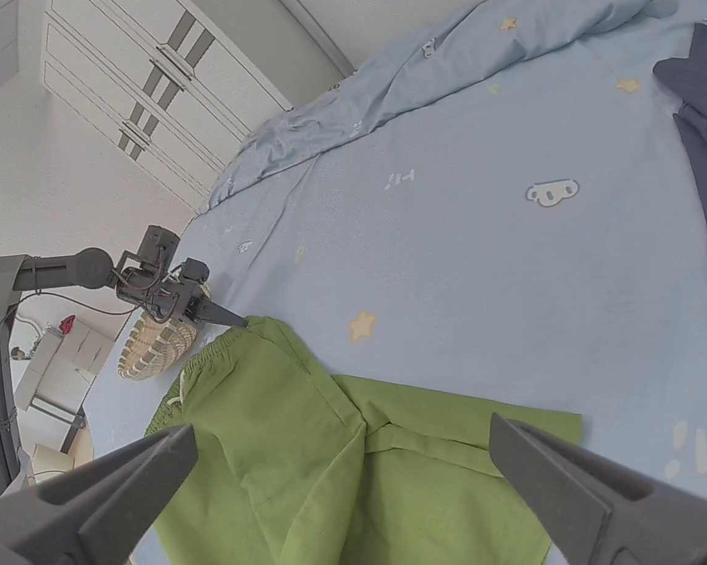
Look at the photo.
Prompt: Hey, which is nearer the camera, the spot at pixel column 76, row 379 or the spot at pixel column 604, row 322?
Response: The spot at pixel column 604, row 322

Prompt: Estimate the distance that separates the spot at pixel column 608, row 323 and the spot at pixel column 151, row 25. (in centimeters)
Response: 183.2 cm

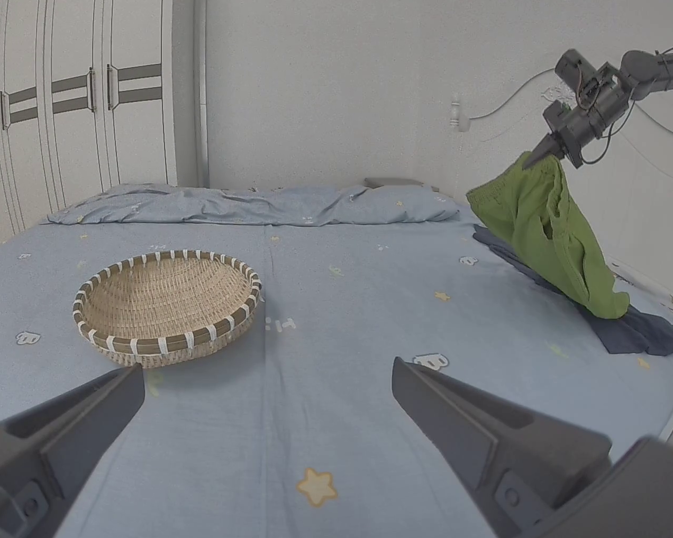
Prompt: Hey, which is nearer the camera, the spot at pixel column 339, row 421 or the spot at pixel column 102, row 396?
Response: The spot at pixel column 102, row 396

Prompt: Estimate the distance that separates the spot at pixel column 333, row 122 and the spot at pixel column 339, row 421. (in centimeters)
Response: 186.8 cm

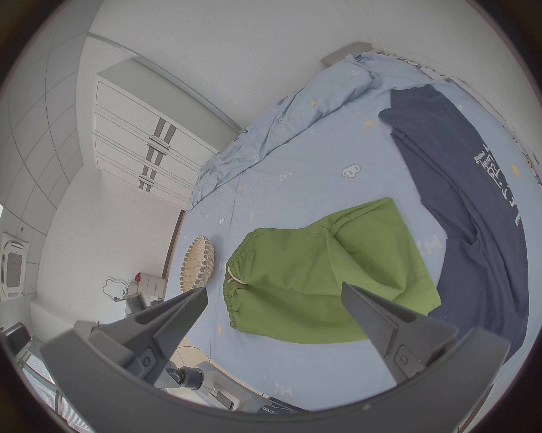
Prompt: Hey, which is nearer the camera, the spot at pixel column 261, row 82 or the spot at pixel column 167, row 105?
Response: The spot at pixel column 167, row 105

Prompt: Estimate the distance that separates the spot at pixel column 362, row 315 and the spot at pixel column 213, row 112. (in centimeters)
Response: 194.6 cm

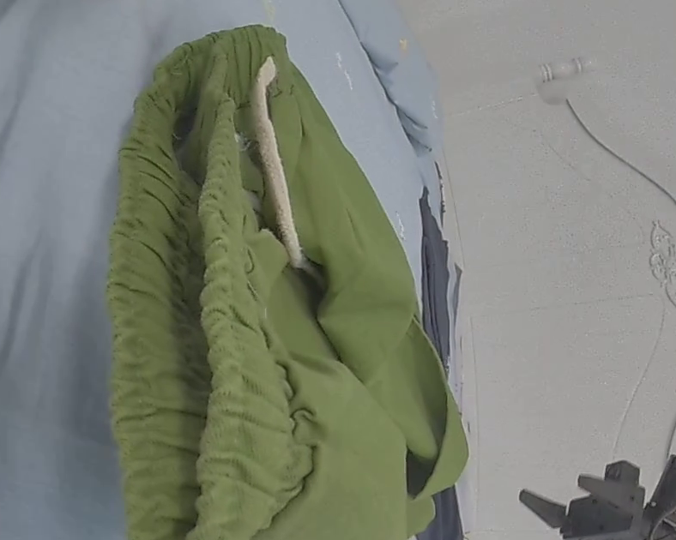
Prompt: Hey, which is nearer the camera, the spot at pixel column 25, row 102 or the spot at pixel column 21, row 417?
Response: The spot at pixel column 21, row 417

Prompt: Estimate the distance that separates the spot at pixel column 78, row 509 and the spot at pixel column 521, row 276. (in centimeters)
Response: 118.5 cm

